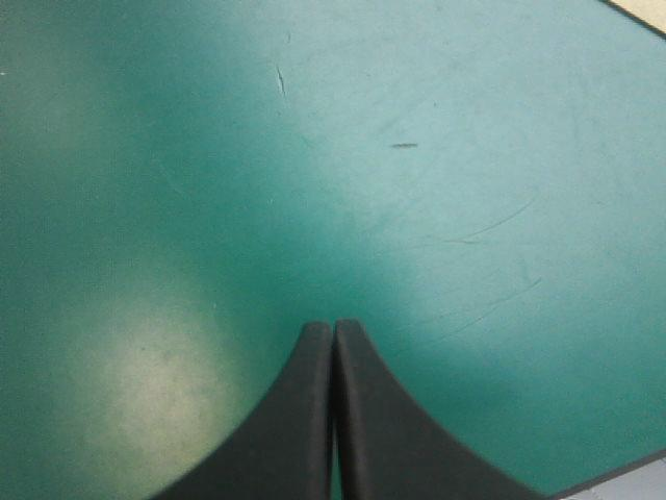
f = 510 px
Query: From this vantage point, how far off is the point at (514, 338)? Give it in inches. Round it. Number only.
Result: 7
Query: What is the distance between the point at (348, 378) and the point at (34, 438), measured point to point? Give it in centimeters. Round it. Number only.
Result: 15
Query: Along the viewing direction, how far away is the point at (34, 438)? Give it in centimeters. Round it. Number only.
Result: 19
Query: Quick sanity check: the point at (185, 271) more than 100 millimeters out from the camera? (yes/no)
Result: yes
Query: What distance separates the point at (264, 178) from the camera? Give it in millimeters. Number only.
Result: 188
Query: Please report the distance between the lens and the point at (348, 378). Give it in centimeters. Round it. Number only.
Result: 9
